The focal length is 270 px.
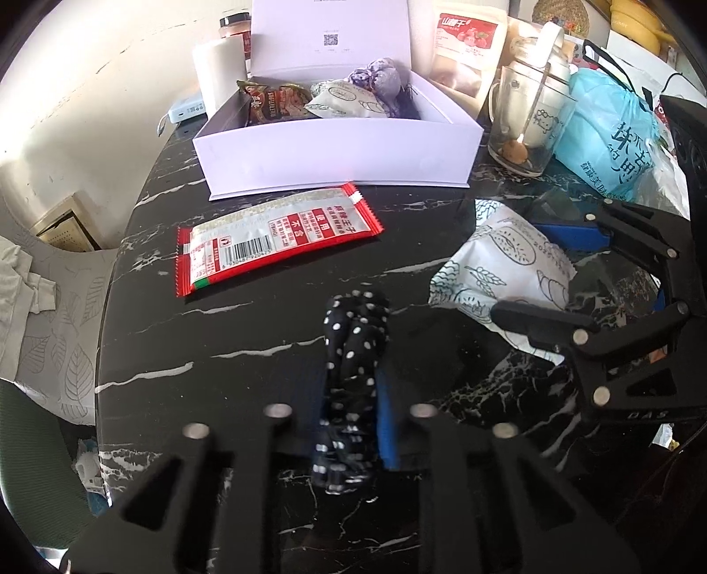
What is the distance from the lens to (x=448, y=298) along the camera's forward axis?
13.6 cm

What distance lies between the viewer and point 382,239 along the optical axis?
0.18 m

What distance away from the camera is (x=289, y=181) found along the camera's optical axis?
20.2cm

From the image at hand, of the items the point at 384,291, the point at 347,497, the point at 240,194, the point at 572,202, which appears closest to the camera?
the point at 347,497

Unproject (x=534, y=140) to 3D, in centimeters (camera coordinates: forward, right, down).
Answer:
(22.1, 20.6, -16.3)

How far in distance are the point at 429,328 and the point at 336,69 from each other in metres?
0.36

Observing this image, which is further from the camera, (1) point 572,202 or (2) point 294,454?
(1) point 572,202

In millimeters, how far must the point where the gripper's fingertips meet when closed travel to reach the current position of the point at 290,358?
31

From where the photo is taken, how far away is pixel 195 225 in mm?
187

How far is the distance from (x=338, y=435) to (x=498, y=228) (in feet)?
0.40

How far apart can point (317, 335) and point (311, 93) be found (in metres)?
0.29

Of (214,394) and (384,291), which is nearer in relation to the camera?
(214,394)

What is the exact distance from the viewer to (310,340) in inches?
5.48

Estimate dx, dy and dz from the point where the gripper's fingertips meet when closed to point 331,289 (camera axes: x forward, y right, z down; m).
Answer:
(0.026, -0.011, -0.033)

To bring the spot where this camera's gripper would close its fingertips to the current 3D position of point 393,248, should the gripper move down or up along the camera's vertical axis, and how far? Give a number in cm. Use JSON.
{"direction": "up", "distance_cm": 5.9}

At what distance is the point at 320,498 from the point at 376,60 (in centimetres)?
45.4

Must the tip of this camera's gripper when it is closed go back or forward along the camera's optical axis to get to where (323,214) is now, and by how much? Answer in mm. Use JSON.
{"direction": "forward", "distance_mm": 48}

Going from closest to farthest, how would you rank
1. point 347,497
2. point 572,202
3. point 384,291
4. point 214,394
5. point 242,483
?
point 242,483 → point 347,497 → point 214,394 → point 384,291 → point 572,202

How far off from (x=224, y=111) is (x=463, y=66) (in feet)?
0.91

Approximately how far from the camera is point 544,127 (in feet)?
0.70

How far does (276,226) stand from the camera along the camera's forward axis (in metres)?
0.17

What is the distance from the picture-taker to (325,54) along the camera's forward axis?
27.2cm

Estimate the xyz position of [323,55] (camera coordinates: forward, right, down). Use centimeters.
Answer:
(27.2, -3.7, -31.7)

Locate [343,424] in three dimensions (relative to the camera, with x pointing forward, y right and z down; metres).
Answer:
(0.097, -0.003, 0.055)

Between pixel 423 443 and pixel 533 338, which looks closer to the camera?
pixel 423 443

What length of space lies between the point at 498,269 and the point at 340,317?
0.08 meters

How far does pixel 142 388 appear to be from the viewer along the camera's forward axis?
11.7 cm
